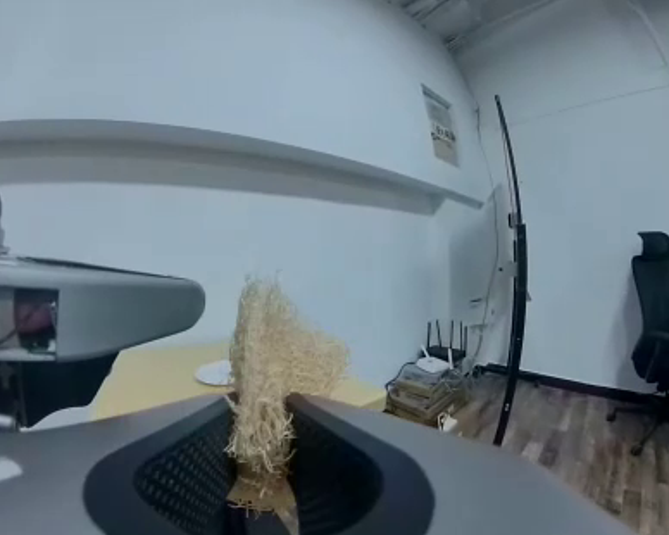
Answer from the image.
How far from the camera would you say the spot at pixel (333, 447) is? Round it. ~8 centimeters
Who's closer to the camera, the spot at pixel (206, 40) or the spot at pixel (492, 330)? the spot at pixel (206, 40)
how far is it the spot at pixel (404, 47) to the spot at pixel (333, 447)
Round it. ~220 centimeters
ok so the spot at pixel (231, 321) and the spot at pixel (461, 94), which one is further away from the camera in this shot the spot at pixel (461, 94)
